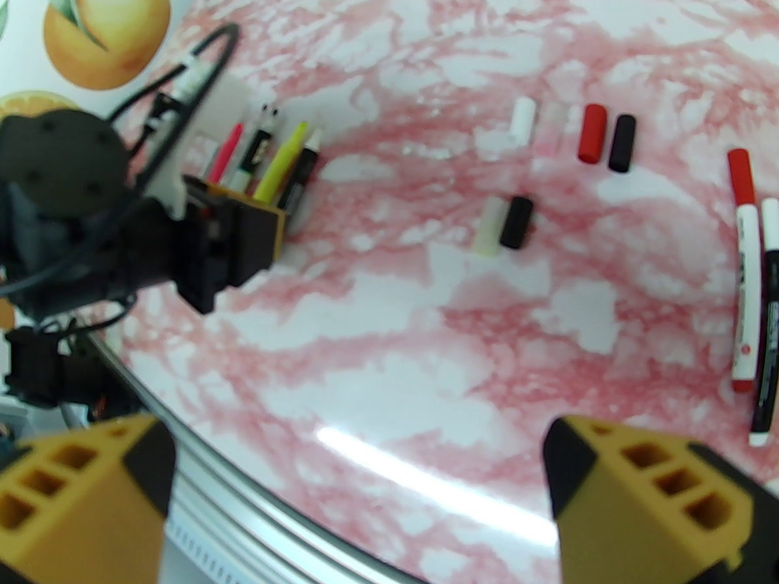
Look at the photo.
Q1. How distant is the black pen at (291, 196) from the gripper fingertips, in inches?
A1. 10.9 in

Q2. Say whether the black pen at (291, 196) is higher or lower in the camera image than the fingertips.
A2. higher

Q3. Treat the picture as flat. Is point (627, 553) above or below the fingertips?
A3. below

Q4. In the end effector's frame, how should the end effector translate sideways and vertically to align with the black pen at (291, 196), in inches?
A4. 2.3 in to the left; 1.7 in down

